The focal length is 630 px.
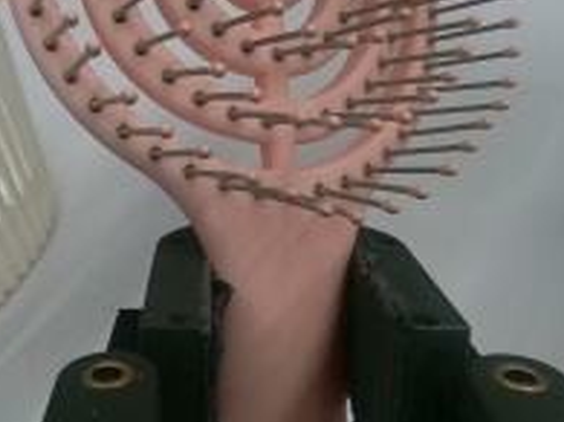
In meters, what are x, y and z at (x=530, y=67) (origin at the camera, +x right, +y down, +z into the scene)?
(0.118, -0.068, 0.317)

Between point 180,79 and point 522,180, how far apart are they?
0.208 metres

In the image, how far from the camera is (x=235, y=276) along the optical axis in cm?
8.6

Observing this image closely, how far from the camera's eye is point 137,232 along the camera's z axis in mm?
249

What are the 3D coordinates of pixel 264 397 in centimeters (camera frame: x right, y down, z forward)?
(-0.3, 2.6, 8.7)

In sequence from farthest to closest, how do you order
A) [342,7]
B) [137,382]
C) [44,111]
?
1. [44,111]
2. [342,7]
3. [137,382]

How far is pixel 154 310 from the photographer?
0.251 ft

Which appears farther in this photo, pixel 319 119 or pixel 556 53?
pixel 556 53

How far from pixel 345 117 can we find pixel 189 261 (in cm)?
3.0

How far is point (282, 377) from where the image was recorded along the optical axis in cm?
8.8

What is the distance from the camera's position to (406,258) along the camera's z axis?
3.66 inches

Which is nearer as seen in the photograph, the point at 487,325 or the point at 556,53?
the point at 487,325

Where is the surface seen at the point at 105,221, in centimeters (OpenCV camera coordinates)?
(-7.3, 0.4, 25.5)

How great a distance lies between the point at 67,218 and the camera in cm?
25.7

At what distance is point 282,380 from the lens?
88 millimetres

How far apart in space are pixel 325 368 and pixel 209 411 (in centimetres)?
2.0

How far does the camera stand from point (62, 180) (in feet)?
0.904

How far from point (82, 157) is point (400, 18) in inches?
8.92

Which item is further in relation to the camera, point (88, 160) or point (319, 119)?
point (88, 160)

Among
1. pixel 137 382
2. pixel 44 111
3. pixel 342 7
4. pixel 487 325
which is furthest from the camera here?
pixel 44 111

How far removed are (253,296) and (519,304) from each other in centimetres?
15.4

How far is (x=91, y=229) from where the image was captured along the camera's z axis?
251 millimetres

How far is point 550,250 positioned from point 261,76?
182 mm
